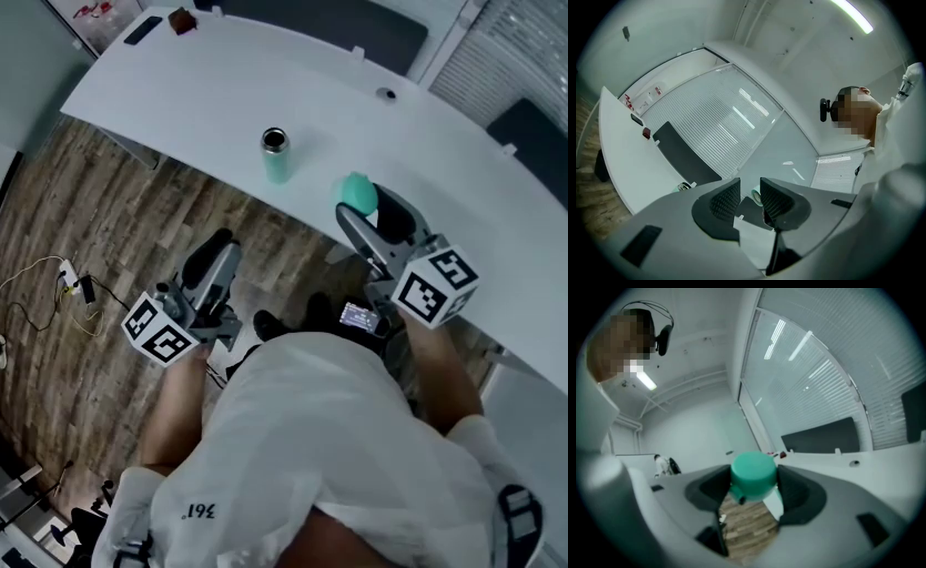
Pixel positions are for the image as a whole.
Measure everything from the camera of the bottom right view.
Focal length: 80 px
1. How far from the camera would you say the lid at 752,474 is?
Around 0.3 feet.
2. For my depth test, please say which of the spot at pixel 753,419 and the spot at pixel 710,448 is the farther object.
It's the spot at pixel 753,419.
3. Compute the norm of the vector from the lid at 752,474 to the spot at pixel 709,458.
Roughly 8.5 feet in a straight line.
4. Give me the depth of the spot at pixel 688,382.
Its depth is about 7.3 feet.
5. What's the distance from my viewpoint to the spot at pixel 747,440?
7.7 feet from the camera.
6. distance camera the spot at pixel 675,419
Maybe 7.2 feet.
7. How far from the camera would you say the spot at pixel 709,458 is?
Its depth is about 7.1 feet.
